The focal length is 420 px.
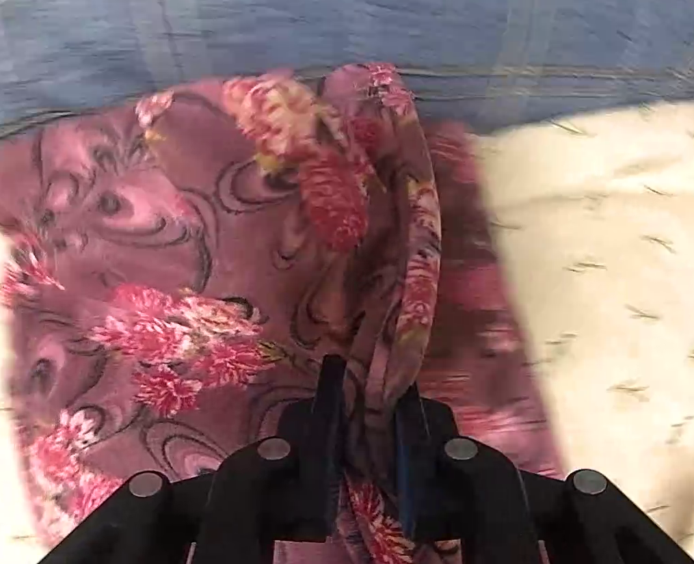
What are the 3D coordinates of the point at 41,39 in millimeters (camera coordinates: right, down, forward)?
(-162, -122, 148)

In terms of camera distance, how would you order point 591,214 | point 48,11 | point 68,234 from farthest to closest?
point 591,214 > point 68,234 > point 48,11

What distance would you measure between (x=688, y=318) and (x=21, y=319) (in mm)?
449

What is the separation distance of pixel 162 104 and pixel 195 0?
57mm

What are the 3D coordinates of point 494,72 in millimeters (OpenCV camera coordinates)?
(95, -136, 237)

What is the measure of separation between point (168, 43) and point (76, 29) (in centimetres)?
5.3

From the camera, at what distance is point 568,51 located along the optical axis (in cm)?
22.7

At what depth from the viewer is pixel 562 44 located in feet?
0.722

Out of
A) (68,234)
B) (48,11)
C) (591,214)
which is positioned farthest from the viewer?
(591,214)

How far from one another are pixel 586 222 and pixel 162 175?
0.273 metres

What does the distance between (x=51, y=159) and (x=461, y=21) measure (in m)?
0.250

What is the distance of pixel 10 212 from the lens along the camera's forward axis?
186 millimetres

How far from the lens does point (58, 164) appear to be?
0.194m

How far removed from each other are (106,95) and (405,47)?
17.3 centimetres

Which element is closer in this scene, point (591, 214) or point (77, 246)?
point (77, 246)

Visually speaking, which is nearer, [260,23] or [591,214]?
[260,23]

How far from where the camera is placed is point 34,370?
0.176 meters

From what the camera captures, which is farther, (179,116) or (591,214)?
(591,214)

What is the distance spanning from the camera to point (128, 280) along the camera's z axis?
0.631 ft

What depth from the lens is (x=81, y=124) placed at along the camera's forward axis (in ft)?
0.634

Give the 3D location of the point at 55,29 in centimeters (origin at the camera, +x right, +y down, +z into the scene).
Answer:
(-15.2, -12.5, 14.8)

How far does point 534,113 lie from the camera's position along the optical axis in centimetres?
27.4

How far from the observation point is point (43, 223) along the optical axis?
0.191 meters
